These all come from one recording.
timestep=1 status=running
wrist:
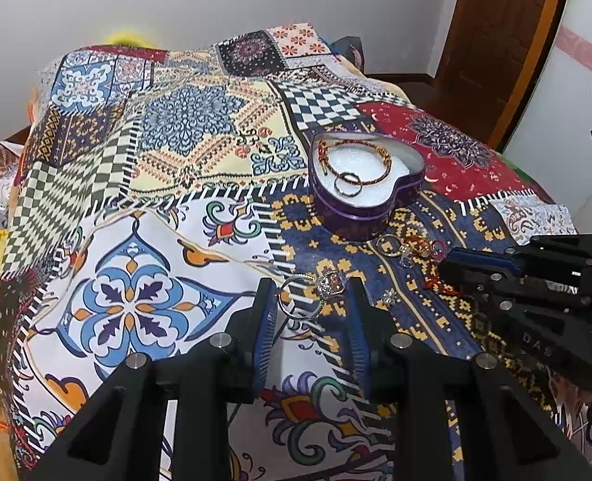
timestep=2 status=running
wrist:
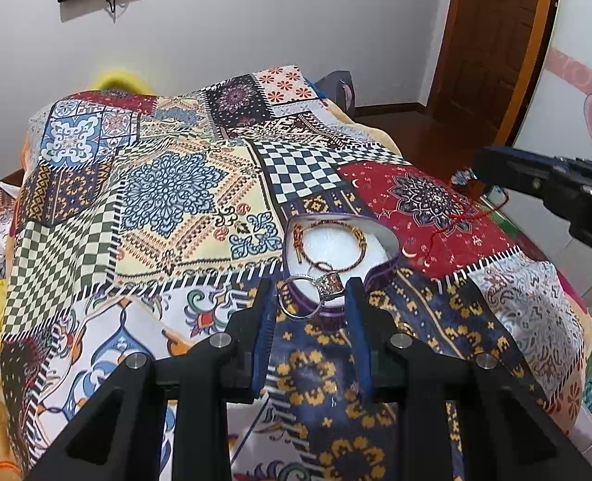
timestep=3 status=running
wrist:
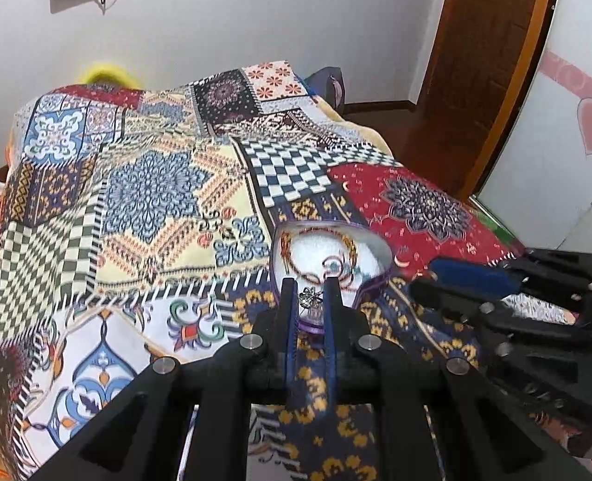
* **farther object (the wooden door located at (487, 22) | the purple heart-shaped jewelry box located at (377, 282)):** wooden door
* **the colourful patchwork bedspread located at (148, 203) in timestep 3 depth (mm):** 264
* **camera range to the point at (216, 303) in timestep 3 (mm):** 219
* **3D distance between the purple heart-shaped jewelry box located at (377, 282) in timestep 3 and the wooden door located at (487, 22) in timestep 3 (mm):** 1918
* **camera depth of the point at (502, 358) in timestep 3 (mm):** 89
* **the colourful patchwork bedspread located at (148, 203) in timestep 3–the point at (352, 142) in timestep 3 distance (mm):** 351
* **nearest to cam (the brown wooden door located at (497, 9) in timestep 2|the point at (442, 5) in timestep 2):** brown wooden door located at (497, 9) in timestep 2
